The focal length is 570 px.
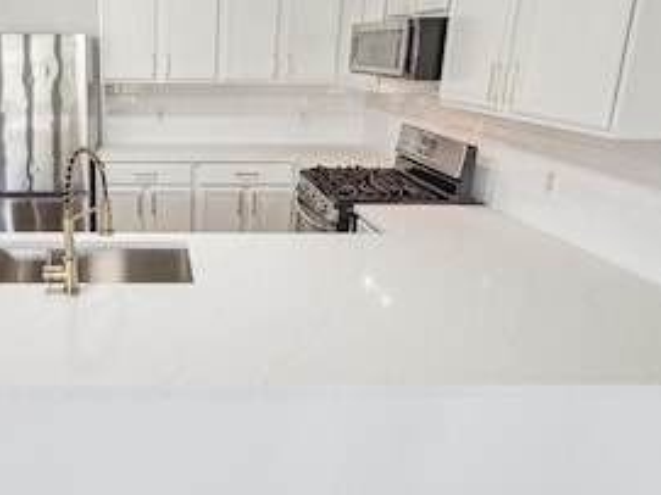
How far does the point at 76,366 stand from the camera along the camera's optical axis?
1.23 metres

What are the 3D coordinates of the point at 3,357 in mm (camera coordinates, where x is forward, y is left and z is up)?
(1205, 761, -266)

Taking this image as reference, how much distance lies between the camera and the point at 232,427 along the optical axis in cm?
166

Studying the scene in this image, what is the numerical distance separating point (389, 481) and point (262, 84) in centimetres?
290

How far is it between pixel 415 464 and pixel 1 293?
1298 mm

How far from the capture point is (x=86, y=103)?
11.4ft

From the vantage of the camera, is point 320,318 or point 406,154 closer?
point 320,318

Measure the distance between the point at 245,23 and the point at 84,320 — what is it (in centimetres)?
291

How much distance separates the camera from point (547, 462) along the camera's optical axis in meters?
1.95

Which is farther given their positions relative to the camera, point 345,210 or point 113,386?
point 345,210

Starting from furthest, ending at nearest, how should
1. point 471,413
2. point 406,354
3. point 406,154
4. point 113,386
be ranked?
point 406,154 → point 471,413 → point 406,354 → point 113,386

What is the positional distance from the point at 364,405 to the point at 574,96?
112 centimetres

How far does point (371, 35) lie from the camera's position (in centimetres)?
318

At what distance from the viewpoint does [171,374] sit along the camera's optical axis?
4.15 feet

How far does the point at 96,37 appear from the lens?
11.7 feet

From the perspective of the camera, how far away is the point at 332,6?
3909 millimetres

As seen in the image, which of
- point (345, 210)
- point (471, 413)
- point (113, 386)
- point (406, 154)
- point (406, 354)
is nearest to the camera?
point (113, 386)

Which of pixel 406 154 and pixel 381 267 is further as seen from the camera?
pixel 406 154

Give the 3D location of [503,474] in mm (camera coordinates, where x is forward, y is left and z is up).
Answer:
(1927, -439, -638)

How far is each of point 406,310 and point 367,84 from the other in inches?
93.8

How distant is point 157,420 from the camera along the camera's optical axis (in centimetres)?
158

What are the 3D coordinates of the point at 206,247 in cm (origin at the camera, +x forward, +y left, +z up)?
(204, 46, 0)

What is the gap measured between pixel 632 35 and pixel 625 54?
5 cm
